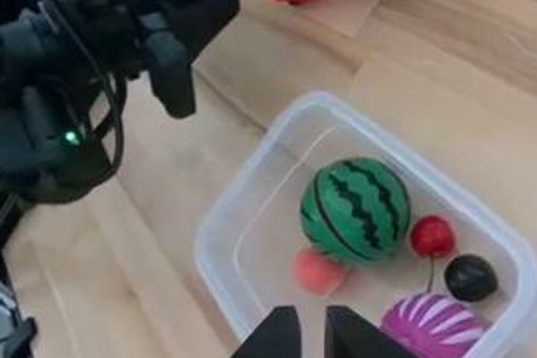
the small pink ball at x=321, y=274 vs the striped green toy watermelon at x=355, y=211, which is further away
The small pink ball
